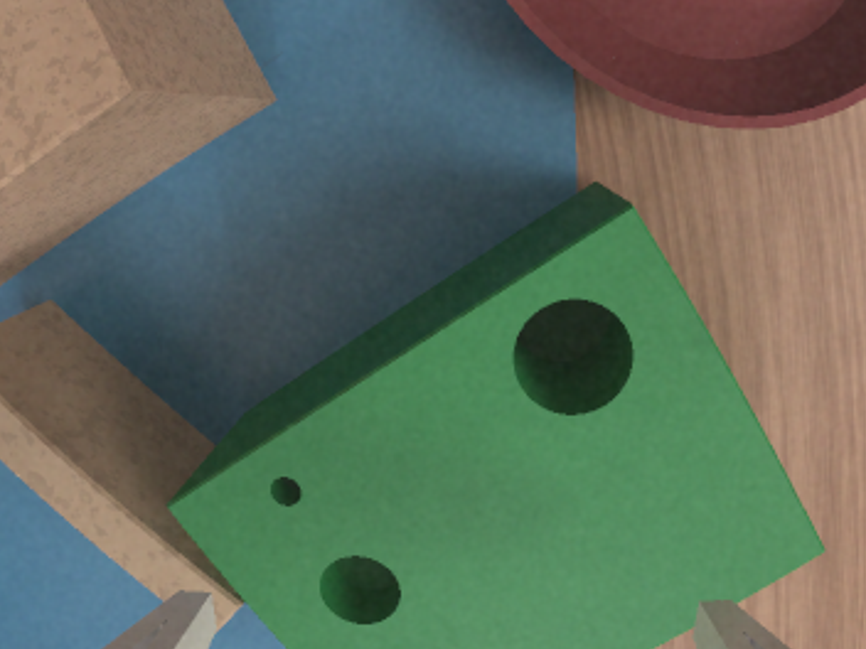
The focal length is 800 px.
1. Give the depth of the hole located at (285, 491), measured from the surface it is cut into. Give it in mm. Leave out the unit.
7
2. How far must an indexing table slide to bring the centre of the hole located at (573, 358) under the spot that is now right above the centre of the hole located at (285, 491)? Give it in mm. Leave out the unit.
51
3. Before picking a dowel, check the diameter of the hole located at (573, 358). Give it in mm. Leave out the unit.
18
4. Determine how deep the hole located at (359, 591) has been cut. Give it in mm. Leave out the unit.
11
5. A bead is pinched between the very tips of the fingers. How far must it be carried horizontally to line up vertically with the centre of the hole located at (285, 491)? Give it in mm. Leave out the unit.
30
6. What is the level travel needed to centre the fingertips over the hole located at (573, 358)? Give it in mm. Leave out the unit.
33
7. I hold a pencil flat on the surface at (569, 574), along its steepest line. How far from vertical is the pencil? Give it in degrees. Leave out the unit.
90
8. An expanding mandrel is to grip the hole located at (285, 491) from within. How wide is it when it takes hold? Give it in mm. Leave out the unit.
5
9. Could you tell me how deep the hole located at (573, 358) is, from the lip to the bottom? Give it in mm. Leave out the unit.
28
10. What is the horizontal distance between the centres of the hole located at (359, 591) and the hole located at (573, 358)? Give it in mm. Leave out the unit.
54
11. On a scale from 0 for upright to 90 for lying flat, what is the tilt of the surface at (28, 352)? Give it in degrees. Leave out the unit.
0
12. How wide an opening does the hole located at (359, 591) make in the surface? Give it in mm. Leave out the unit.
14
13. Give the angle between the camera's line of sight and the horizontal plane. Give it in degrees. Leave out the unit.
75
